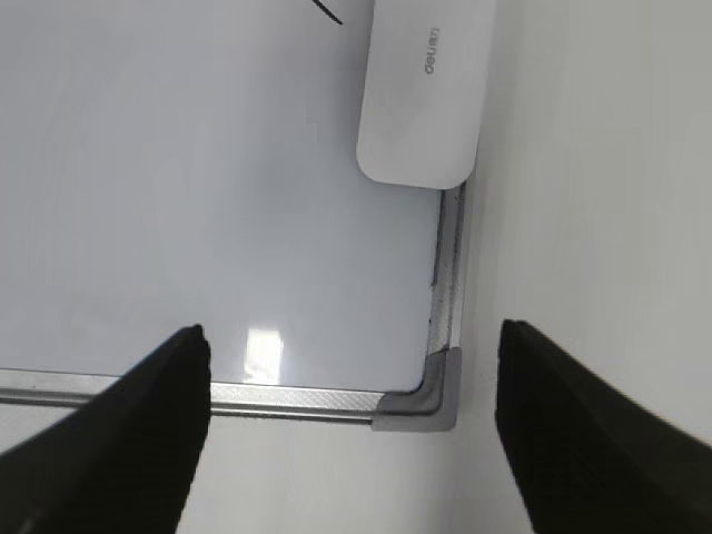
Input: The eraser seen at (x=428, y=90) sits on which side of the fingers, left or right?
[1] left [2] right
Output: 2
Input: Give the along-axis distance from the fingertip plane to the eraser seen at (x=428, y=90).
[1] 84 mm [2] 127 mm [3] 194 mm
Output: 3
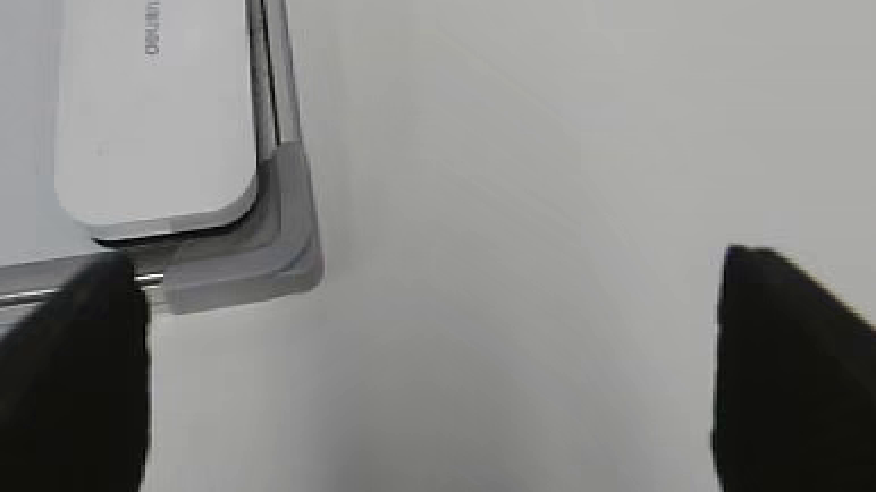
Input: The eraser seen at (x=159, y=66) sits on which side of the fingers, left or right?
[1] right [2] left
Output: 2
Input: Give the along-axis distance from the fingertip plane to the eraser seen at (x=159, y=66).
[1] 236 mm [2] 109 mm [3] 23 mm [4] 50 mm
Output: 1
